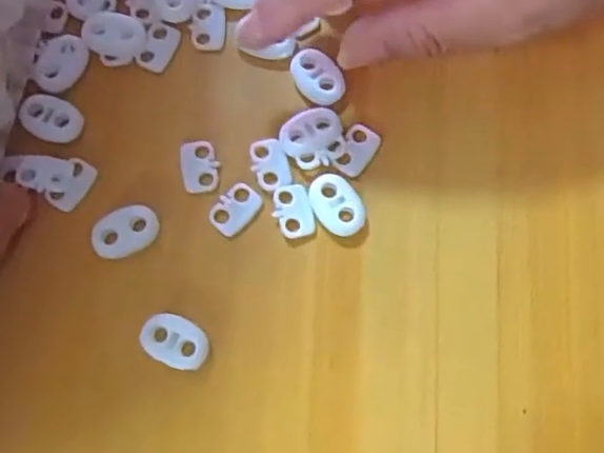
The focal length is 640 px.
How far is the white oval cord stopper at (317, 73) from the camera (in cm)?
22.9
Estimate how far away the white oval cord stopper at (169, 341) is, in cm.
20.7
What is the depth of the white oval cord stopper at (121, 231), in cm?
21.7
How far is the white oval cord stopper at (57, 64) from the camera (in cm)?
23.1
